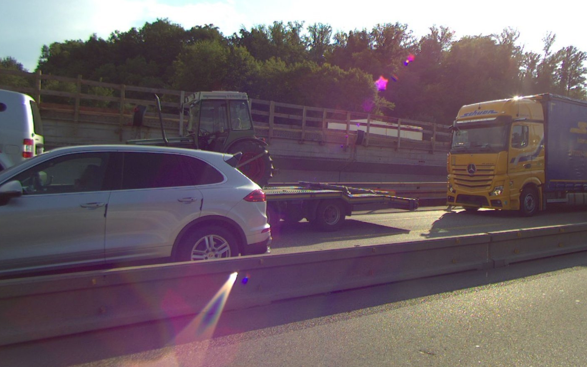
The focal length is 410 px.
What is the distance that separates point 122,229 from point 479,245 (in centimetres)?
493

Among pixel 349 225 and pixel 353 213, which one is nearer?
pixel 349 225

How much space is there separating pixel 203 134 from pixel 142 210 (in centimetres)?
424

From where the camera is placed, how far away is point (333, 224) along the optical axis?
9.46 meters

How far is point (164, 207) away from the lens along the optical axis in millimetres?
4969

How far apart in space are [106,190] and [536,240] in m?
6.77

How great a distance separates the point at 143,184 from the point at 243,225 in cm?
133

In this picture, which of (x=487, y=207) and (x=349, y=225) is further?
(x=487, y=207)

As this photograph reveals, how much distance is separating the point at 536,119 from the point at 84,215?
13866mm

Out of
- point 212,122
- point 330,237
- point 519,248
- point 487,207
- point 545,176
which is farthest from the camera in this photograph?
point 487,207

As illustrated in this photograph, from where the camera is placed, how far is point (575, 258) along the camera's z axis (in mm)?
6509

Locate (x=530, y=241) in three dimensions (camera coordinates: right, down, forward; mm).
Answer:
(4058, 949, 6773)

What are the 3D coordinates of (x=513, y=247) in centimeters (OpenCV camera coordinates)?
(351, 98, 634)

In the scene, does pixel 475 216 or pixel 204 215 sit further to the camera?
pixel 475 216

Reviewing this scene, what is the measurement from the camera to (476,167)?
1309 centimetres

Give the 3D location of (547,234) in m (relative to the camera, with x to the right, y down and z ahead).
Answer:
(4.53, 0.88, 7.05)

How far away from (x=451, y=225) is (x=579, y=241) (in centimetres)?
298

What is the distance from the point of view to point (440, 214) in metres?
12.5

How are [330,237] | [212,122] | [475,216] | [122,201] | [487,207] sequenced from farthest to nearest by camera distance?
1. [487,207]
2. [475,216]
3. [212,122]
4. [330,237]
5. [122,201]

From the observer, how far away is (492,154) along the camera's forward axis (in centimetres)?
1267

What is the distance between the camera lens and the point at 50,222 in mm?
4441

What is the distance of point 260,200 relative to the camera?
5.56 m

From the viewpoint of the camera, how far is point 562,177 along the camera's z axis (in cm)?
1393
